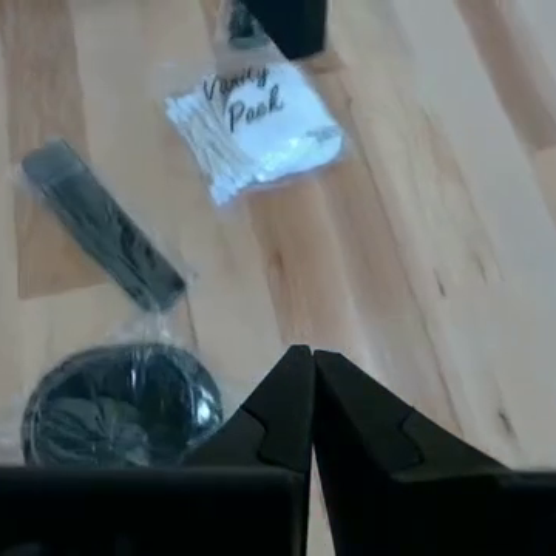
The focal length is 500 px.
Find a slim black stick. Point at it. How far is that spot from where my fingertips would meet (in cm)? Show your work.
Where the fingertips would meet: pixel (314, 365), depth ≈ 10.9 cm
Slim black stick: pixel (104, 227), depth ≈ 28.3 cm
Forward = object depth − fingertip depth = 28.3 − 10.9 = 17.4 cm
Right of the fingertips ≈ -10.2 cm
Down from the fingertips ≈ -4.8 cm
Total distance = √(forward² + right² + down²) = √(17.4² + (-10.2)² + (-4.8)²) = 20.7 cm
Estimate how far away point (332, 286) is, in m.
0.278
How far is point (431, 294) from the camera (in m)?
0.278
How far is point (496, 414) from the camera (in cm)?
25.7
